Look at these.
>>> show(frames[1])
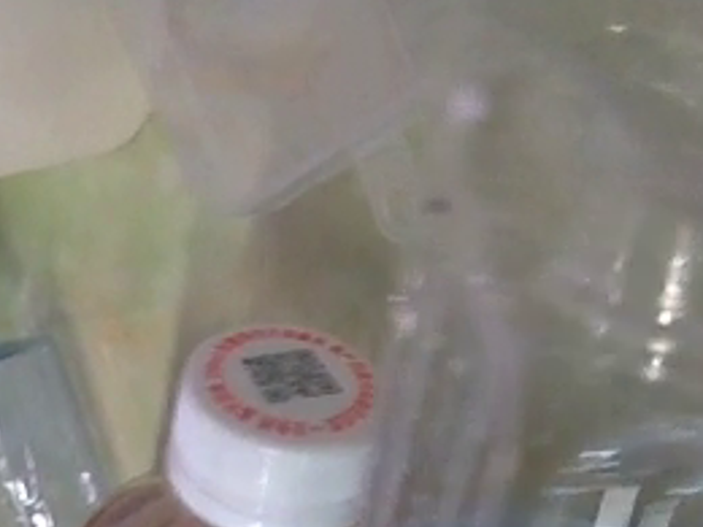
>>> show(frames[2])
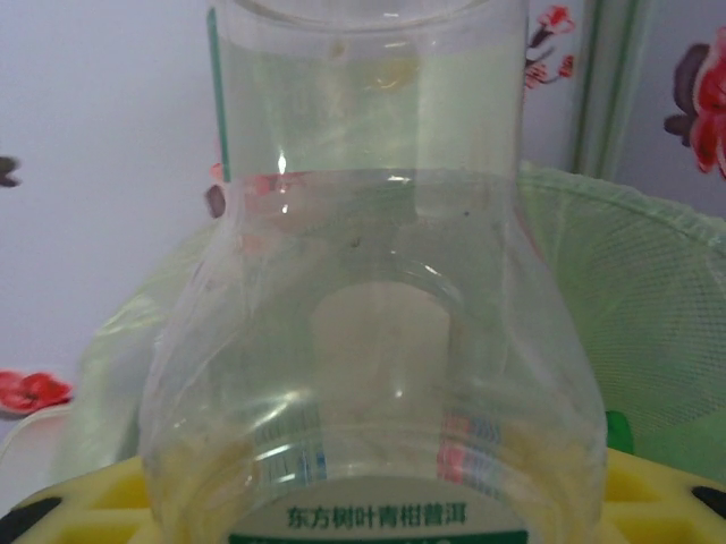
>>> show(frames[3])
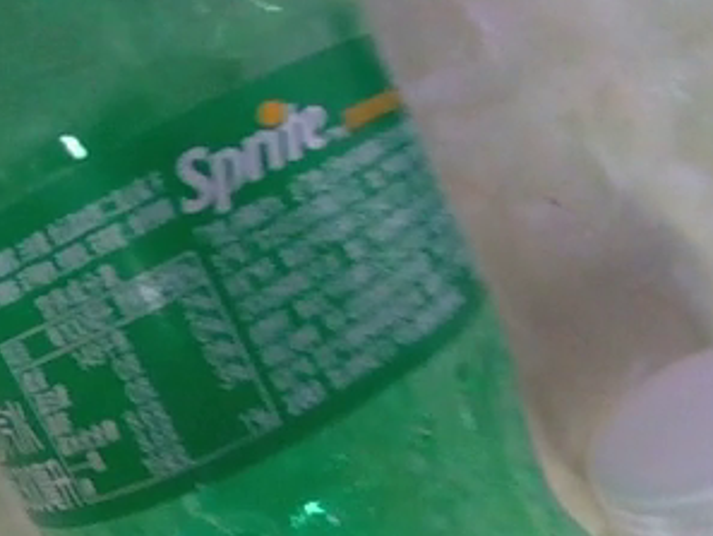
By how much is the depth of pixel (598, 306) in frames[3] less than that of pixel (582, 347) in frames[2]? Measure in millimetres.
74 mm
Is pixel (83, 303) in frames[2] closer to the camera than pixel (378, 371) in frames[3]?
no
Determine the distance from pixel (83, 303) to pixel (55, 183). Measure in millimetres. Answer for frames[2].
123 mm
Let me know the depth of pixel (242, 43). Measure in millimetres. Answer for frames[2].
263 mm
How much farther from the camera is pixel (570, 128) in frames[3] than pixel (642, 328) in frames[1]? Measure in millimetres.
63 mm
